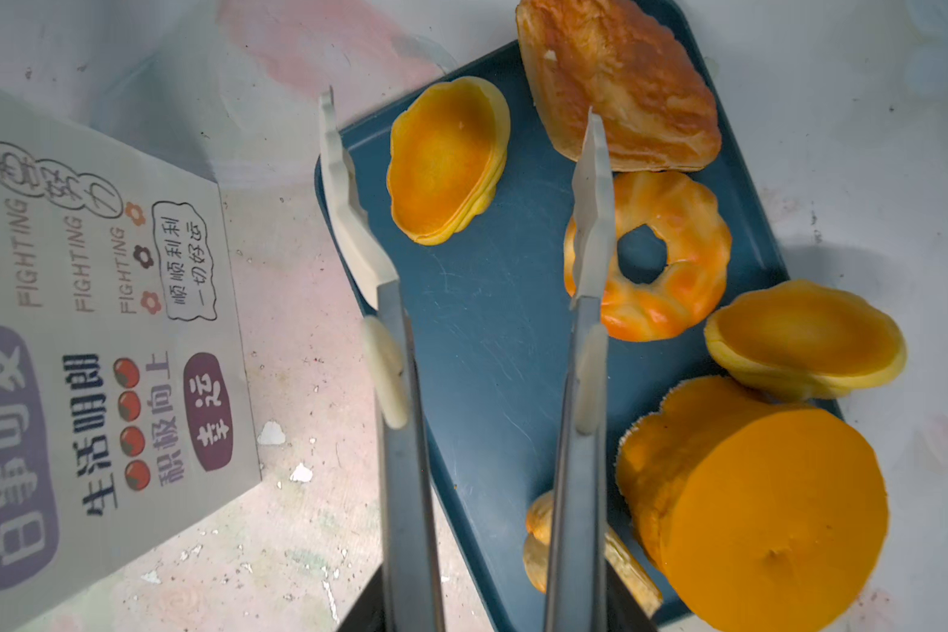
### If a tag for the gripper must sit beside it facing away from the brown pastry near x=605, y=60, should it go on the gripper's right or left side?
Left.

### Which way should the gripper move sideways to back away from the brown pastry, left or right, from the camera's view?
Left.

